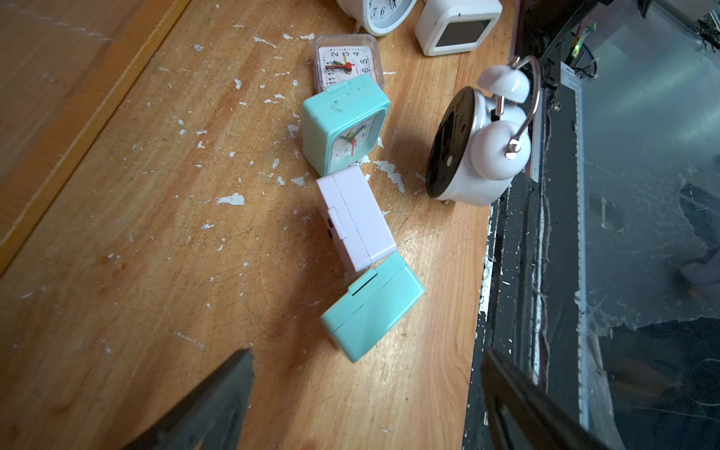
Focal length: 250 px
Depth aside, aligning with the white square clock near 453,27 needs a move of 0.097 metres right and 0.137 metres up.
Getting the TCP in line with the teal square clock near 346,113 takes 0.012 metres left and 0.070 metres up.
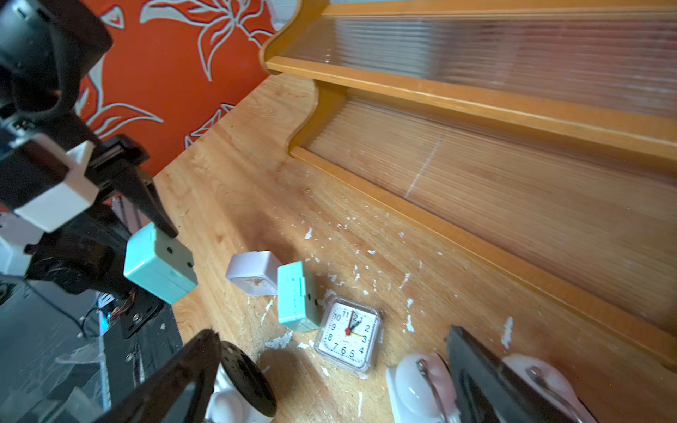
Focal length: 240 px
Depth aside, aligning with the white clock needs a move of 0.015 metres right and 0.145 metres down.
